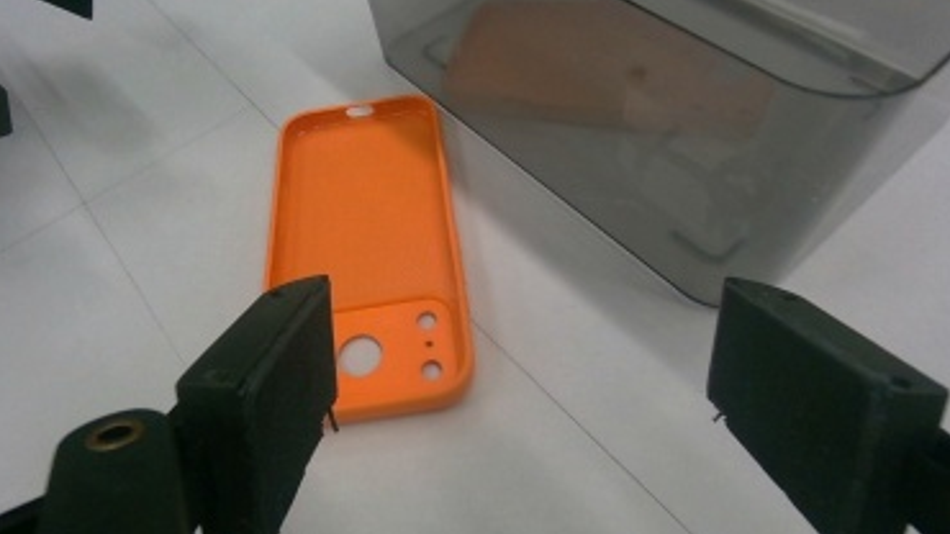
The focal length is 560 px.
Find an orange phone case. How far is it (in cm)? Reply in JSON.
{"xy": [365, 229], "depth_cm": 23.4}
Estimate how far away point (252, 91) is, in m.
0.292
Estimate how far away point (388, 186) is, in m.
0.246
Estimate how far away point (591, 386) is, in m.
0.193
